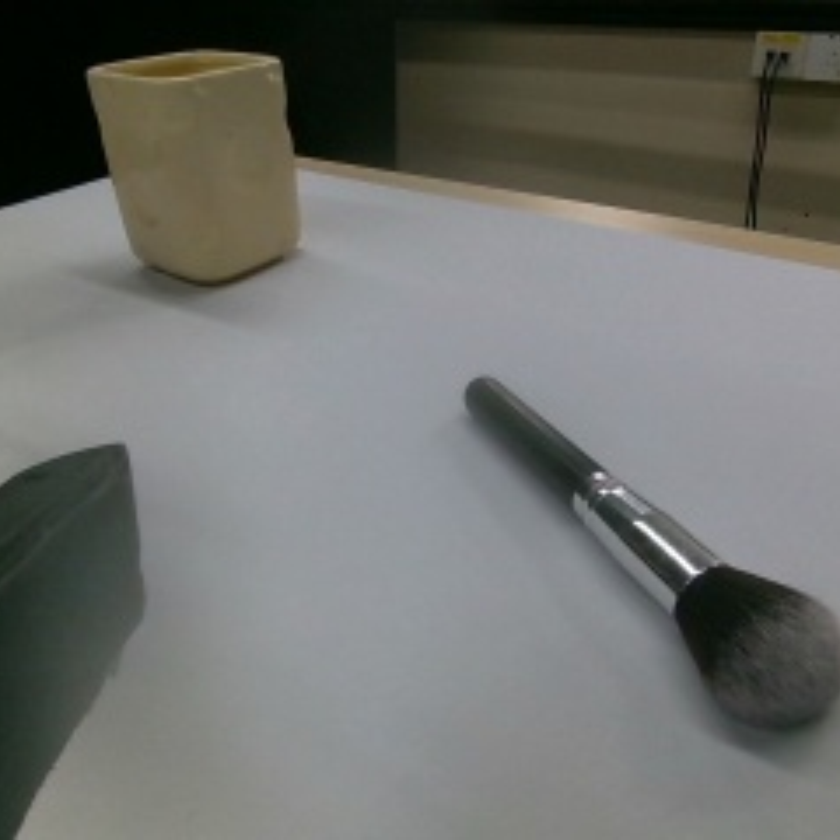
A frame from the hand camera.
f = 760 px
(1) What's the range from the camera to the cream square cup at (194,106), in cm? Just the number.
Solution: 36.7
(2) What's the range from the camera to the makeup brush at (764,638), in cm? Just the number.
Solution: 16.9
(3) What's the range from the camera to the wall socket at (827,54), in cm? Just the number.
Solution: 124.0
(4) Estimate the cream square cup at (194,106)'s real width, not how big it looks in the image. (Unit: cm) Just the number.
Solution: 9.7
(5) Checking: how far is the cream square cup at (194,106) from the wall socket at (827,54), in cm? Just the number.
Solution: 124.1
